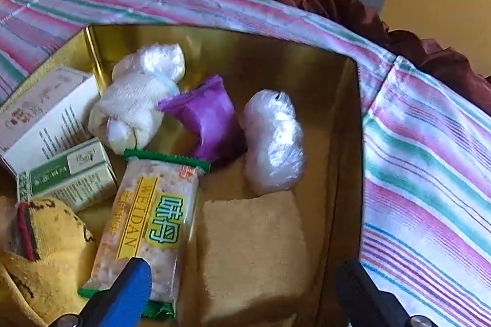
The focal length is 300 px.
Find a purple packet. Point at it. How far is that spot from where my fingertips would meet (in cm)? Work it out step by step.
Where the fingertips would meet: at (245, 261), depth ≈ 12.9 cm
Purple packet: at (205, 110), depth ≈ 20.2 cm
Forward = object depth - fingertip depth = 20.2 - 12.9 = 7.3 cm
Right of the fingertips ≈ -2.7 cm
Down from the fingertips ≈ -8.4 cm
Straight-line distance = sqrt(forward^2 + right^2 + down^2) = sqrt(7.3^2 + (-2.7)^2 + (-8.4)^2) = 11.5 cm
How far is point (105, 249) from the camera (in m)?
0.151
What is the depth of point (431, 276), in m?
0.179
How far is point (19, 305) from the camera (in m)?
0.116
